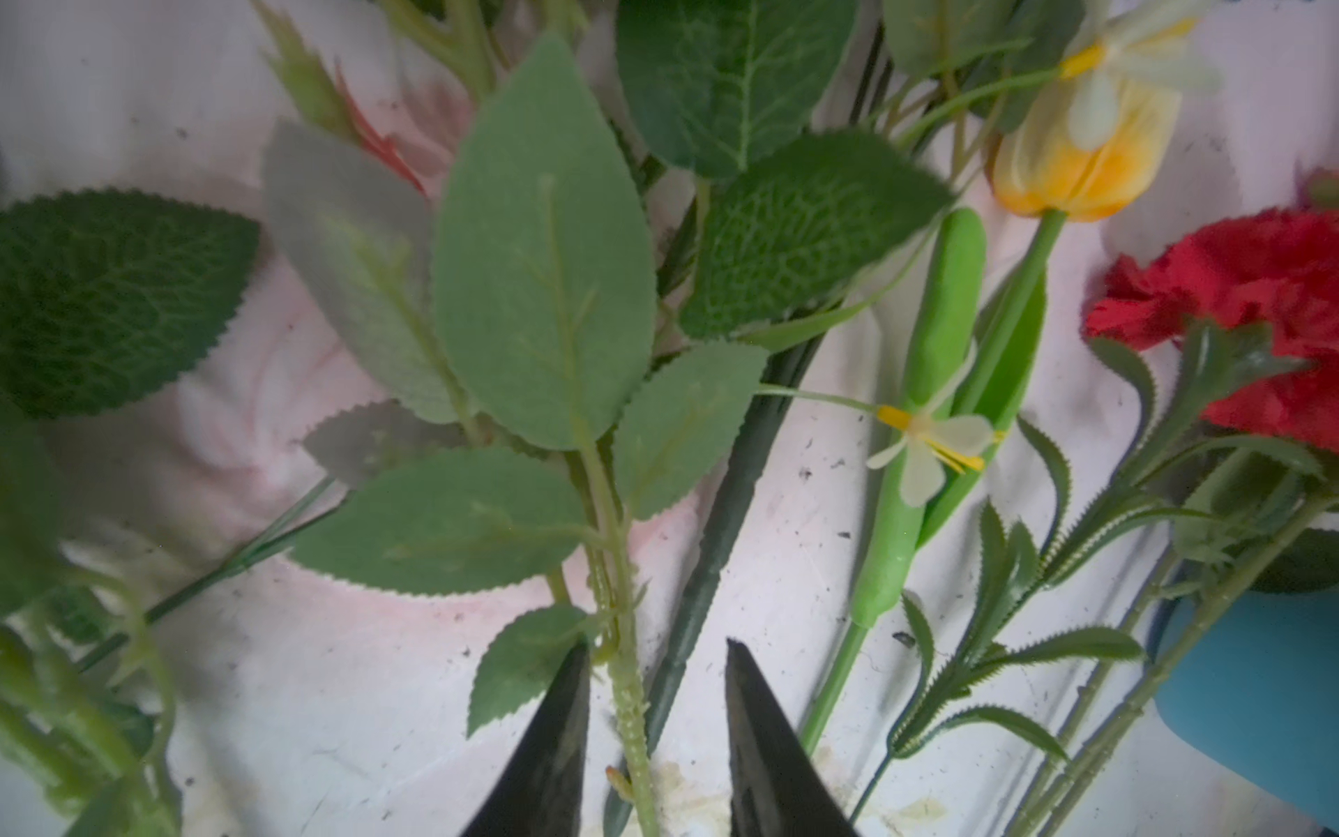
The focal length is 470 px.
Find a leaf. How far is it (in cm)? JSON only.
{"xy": [123, 268], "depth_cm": 7.0}
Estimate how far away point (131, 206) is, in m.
0.071
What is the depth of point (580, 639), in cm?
9.2
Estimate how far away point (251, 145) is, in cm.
8.0
